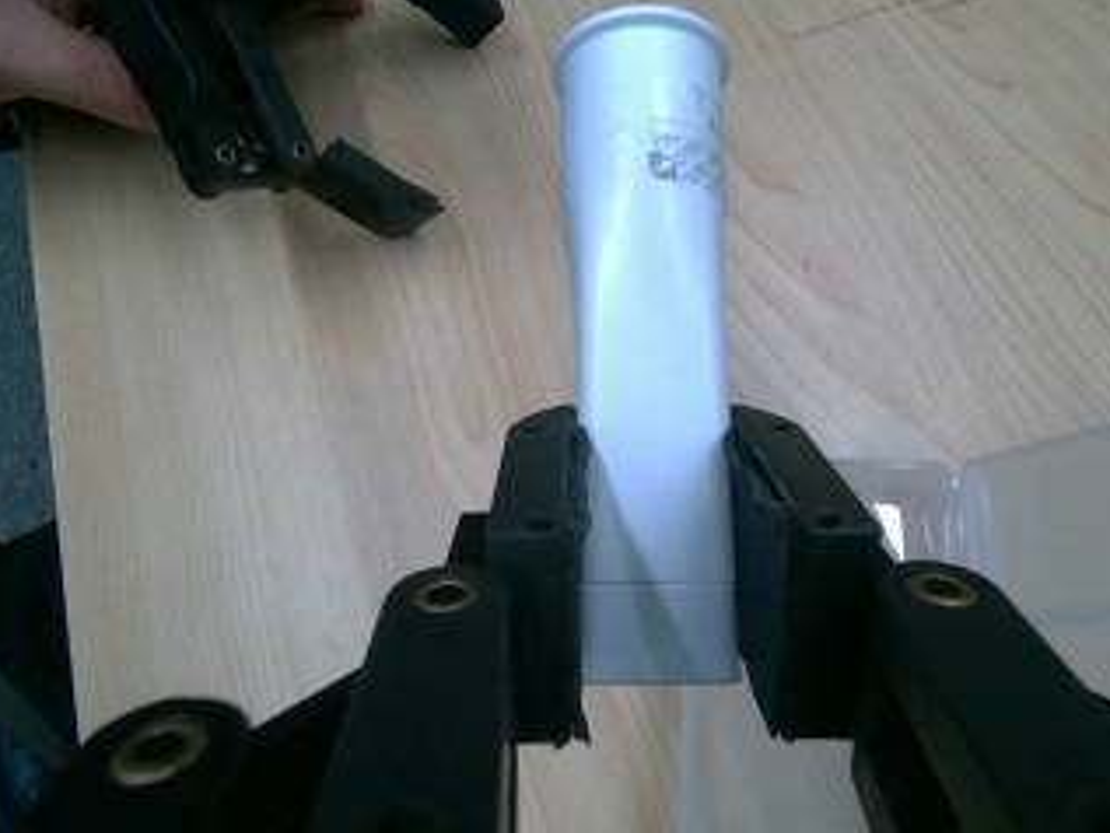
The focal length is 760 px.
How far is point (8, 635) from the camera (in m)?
0.272
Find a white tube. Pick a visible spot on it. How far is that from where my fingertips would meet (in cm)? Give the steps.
Where the fingertips would meet: at (647, 457), depth: about 11.2 cm
White tube: at (642, 57), depth: about 10.9 cm
Forward = object depth - fingertip depth = 10.9 - 11.2 = -0.3 cm
Right of the fingertips: about -0.1 cm
Down from the fingertips: about -5.8 cm
Total distance = sqrt(forward^2 + right^2 + down^2) = sqrt((-0.3)^2 + (-0.1)^2 + (-5.8)^2) = 5.8 cm
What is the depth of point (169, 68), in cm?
20.7
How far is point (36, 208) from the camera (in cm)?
27.0
